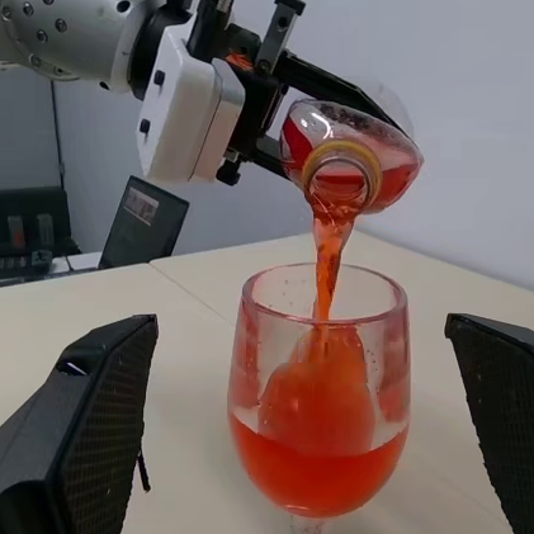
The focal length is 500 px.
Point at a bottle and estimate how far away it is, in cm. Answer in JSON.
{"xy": [351, 164], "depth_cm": 19.4}
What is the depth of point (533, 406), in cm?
7.3
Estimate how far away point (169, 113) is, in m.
0.179
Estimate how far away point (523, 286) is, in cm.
68.8
